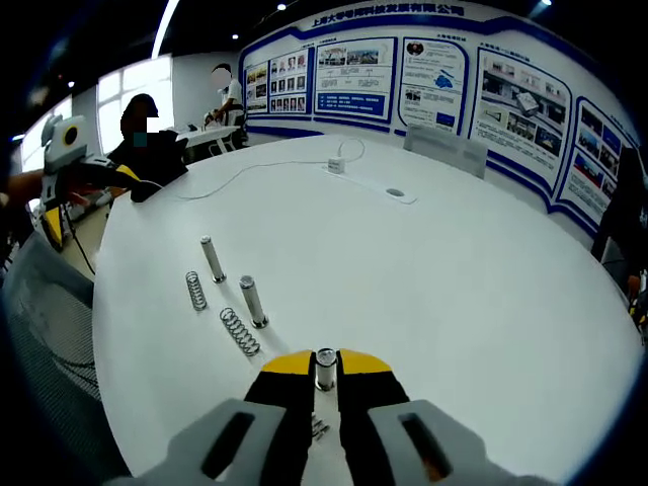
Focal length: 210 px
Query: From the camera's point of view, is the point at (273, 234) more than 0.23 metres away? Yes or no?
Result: yes
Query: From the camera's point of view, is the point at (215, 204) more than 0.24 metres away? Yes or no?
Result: yes
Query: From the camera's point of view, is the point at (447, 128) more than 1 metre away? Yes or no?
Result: yes
